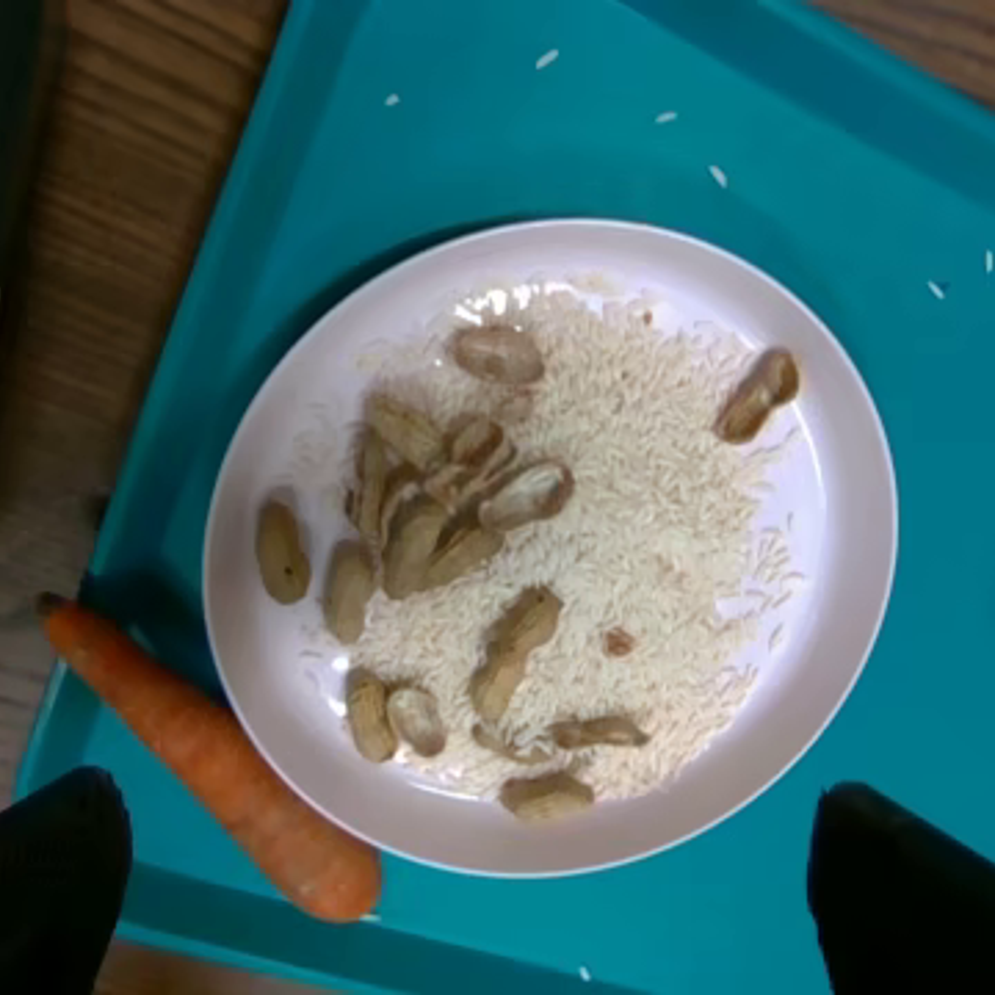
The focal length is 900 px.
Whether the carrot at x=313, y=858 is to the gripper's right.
No.
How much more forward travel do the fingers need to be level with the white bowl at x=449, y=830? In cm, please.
12.3 cm.
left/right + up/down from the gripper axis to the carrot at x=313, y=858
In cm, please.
4.3 cm to the left / 12.4 cm down.
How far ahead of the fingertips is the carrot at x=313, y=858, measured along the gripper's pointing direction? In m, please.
0.106 m.
